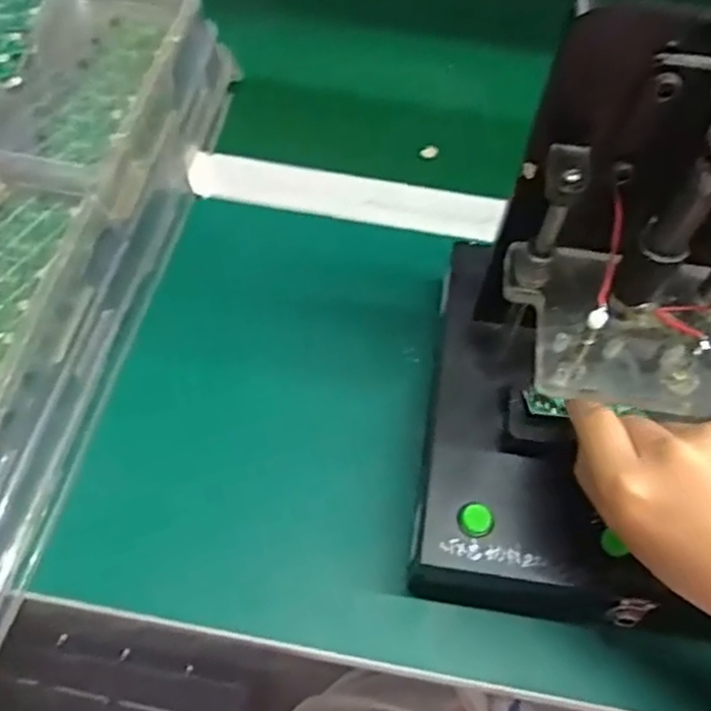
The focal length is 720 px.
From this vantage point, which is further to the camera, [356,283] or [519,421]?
[356,283]

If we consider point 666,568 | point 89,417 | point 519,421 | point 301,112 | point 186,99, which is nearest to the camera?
point 666,568

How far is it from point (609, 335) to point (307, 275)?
26.1 centimetres

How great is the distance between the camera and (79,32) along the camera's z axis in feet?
1.733

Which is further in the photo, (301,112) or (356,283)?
(301,112)

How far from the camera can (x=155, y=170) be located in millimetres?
483

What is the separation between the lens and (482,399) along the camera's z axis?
404mm

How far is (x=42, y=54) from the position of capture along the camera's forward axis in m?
0.511

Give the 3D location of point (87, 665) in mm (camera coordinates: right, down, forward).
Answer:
(-377, 437, 966)

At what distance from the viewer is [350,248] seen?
52.5cm

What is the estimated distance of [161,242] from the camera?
0.493m

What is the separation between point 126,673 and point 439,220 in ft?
2.616

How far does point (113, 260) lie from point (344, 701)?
0.364 metres

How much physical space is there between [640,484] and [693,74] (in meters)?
0.152

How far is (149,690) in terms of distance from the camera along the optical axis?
3.182ft

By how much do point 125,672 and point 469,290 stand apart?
32.50 inches

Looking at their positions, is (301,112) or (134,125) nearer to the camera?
(134,125)

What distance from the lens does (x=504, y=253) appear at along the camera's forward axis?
1.205 ft

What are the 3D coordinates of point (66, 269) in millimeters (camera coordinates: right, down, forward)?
(-162, -47, 405)

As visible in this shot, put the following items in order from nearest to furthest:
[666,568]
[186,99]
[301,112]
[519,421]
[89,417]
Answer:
[666,568]
[519,421]
[89,417]
[186,99]
[301,112]

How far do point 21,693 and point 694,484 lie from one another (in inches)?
38.34

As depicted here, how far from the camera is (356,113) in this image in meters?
0.629

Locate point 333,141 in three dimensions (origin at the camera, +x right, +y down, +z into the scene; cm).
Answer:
(-2.0, -18.4, 64.7)
